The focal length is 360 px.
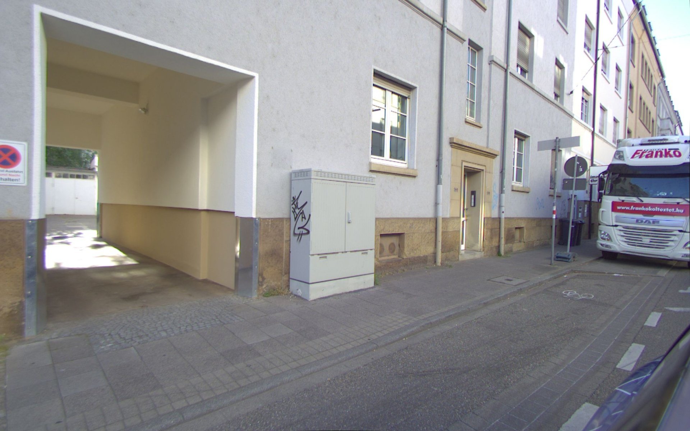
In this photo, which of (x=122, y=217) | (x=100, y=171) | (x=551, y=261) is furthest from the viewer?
(x=100, y=171)

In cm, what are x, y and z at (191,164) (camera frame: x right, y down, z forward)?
(-269, -82, 645)

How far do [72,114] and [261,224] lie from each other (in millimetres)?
10790

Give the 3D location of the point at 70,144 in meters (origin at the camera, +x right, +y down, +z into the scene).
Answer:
(-8.98, -2.14, 11.89)

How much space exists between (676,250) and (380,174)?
8.88m

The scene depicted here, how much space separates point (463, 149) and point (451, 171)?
81 cm

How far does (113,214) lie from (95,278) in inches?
254

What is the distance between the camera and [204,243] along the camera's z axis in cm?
636

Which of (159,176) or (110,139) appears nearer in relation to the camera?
(159,176)

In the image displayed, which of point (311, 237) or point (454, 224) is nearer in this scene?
point (311, 237)

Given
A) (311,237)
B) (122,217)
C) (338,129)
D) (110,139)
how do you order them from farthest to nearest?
(110,139)
(122,217)
(338,129)
(311,237)

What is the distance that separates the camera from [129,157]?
966cm

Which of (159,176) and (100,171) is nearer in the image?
(159,176)

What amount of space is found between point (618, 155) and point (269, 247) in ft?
36.8

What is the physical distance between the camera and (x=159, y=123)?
7786 millimetres

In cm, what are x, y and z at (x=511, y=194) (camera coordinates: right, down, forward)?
(540, -53, 1125)

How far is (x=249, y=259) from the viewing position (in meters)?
5.16

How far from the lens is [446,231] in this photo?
862 cm

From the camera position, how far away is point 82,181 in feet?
80.1

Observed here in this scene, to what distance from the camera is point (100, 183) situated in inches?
491

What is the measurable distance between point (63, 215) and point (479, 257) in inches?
928

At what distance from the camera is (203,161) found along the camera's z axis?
624 cm

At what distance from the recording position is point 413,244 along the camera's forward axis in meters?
7.69
